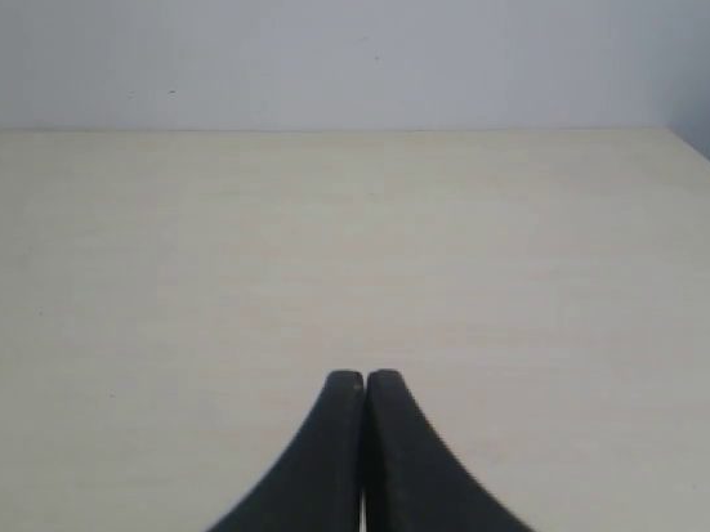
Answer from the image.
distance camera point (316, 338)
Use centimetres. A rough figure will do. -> 41 cm
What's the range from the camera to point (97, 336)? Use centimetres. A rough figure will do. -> 41 cm
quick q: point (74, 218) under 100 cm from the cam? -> Yes
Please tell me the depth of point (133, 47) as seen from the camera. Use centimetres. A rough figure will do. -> 63 cm
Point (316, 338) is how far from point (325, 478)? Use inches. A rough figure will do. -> 13 in
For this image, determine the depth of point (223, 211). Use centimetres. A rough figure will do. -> 54 cm
